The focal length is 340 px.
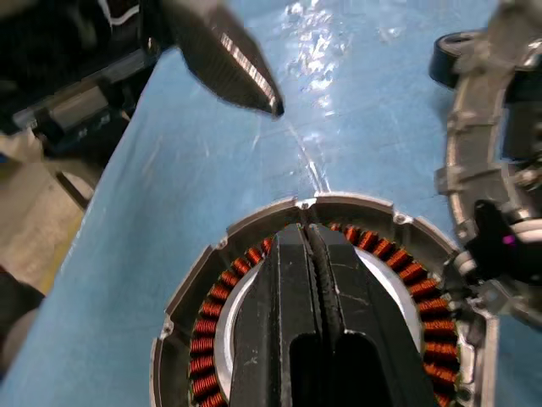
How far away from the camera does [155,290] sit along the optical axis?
0.16 metres

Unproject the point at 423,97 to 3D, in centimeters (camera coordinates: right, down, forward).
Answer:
(9.1, -6.2, 19.6)

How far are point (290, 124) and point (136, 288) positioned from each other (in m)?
0.14

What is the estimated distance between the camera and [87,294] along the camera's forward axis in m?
0.18

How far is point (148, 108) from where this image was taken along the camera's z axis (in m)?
0.33

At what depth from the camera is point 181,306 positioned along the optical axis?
115mm

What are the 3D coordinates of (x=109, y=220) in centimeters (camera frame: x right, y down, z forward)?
(-10.4, 1.1, 21.9)

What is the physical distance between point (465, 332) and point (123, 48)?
0.14 metres

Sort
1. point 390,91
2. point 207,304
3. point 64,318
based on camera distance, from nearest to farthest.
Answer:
point 207,304 < point 64,318 < point 390,91

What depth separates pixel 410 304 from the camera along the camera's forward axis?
9.6cm

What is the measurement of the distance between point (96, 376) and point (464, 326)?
143 millimetres

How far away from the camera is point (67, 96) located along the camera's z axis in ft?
0.40

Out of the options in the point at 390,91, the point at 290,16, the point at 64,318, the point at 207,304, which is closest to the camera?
the point at 207,304

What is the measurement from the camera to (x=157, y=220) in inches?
7.96

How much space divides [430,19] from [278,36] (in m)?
0.14

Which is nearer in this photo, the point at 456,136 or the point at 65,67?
the point at 456,136

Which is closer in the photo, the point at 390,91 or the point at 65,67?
the point at 65,67

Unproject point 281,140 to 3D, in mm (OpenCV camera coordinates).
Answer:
(8, -41, 215)

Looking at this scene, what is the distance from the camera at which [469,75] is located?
92 millimetres

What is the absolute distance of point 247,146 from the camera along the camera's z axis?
0.22 m

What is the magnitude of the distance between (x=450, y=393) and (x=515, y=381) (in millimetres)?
31

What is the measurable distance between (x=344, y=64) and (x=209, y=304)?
211 millimetres
